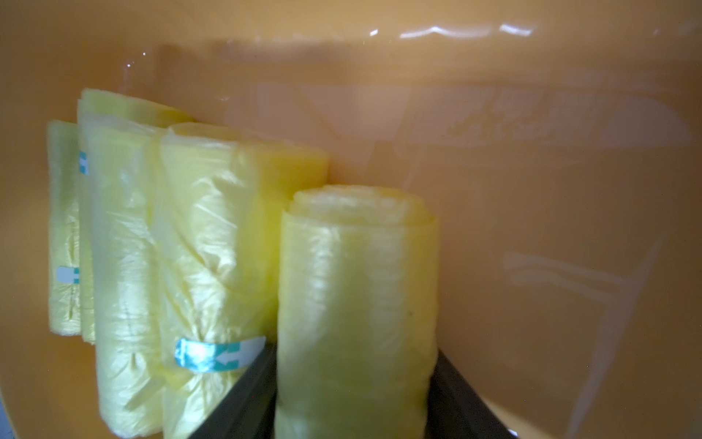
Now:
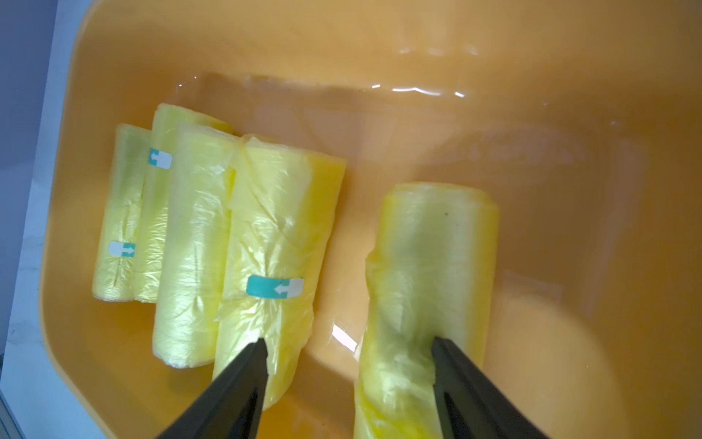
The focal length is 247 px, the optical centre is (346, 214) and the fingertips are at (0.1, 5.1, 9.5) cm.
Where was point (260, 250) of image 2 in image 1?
[187, 304]
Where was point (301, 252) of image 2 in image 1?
[254, 299]
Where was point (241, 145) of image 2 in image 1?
[157, 141]
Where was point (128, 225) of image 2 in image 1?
[76, 247]
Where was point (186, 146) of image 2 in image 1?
[91, 148]
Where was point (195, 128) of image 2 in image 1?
[101, 120]
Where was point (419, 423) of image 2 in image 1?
out of view
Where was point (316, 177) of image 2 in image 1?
[268, 182]
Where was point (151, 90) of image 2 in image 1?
[92, 75]
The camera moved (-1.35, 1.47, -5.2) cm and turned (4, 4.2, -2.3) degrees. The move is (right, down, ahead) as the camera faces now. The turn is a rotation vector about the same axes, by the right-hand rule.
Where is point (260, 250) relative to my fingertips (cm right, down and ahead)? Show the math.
In image 1: (187, 304)
Lens distortion: small
With the camera's turn undone = (187, 304) rotated by (-4, -4.2, 2.3) degrees = (151, 322)
Shift in x = 151 − 260 = -109 px
Pixels from centre = 151 − 346 = -195 px
Depth = (focal length × move right − pixels from centre × move ahead) / shift = (247 × (-1.35) − (-195) × (-5.2)) / (-109) = (-333.45 − 1014) / (-109) = -1347.45 / (-109) = 12.4 cm
Right of the camera = (x − centre x) × depth / focal length = (260 − 346) × 12.4 / 247 = -4.3 cm
Down from the camera = (y − centre y) × depth / focal length = (250 − 214) × 12.4 / 247 = 1.8 cm
From the fingertips = (right, down, depth) − fingertips = (-4.3, 1.8, 12.4) − (0.1, 5.1, 9.5) = (-4.4, -3.3, 2.9) cm
If I closed now, would that point be between the fingertips? no
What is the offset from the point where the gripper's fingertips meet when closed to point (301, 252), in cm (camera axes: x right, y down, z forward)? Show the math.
In image 1: (254, 299)
Lens distortion: small
With the camera's turn undone = (254, 299) rotated by (-4, -4.2, 2.3) degrees = (226, 317)
Shift in x = 226 − 301 = -75 px
Pixels from centre = 226 − 346 = -120 px
Depth = (focal length × move right − pixels from centre × move ahead) / shift = (247 × (-1.35) − (-120) × (-5.2)) / (-75) = (-333.45 − 624) / (-75) = -957.45 / (-75) = 12.8 cm
Right of the camera ≈ -2.4 cm
Down from the camera ≈ 1.8 cm
From the fingertips = (right, down, depth) − fingertips = (-2.4, 1.8, 12.8) − (0.1, 5.1, 9.5) = (-2.5, -3.3, 3.3) cm
If I closed now, would that point be between the fingertips? no
